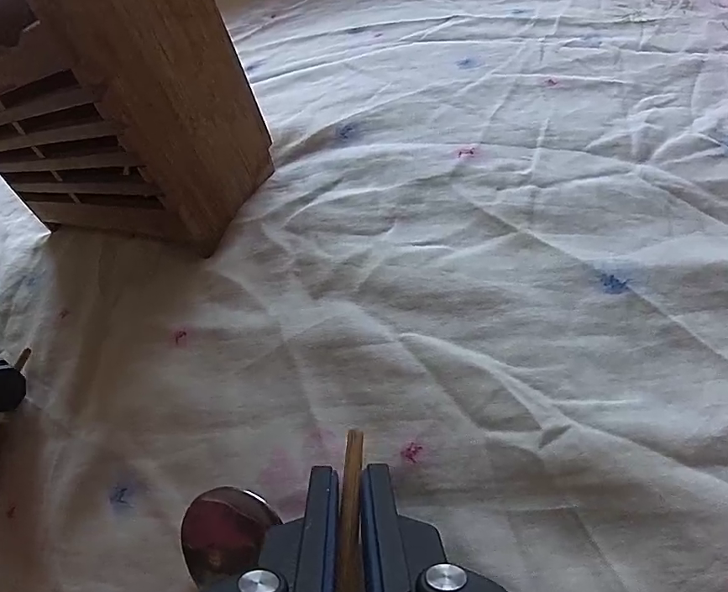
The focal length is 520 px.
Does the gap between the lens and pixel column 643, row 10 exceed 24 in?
No.
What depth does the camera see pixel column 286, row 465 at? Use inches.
5.5
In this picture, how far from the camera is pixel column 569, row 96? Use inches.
8.4
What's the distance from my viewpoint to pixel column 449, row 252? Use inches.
6.8
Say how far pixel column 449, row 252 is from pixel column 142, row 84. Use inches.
4.8
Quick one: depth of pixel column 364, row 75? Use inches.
10.6
